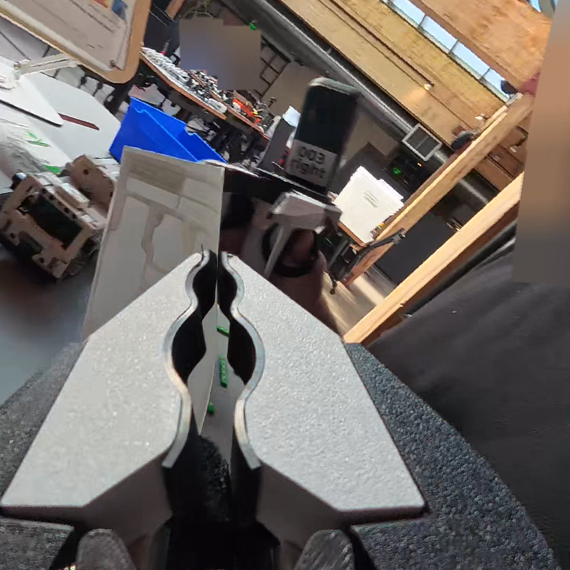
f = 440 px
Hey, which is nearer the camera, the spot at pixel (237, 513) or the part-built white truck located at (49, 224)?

the spot at pixel (237, 513)

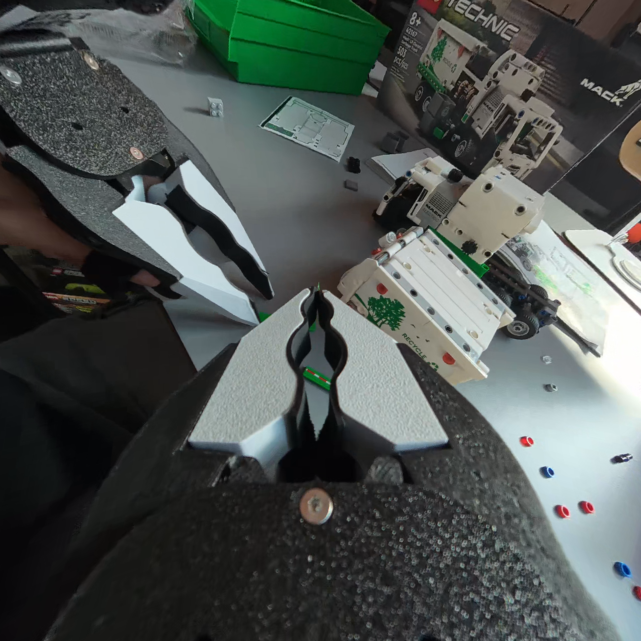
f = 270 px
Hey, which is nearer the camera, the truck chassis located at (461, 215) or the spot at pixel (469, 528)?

the spot at pixel (469, 528)

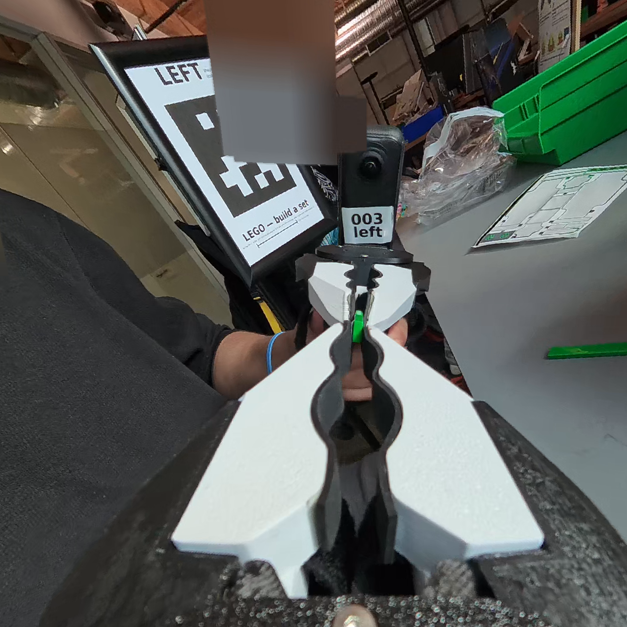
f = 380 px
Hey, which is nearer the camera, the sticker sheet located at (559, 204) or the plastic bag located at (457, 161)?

the sticker sheet

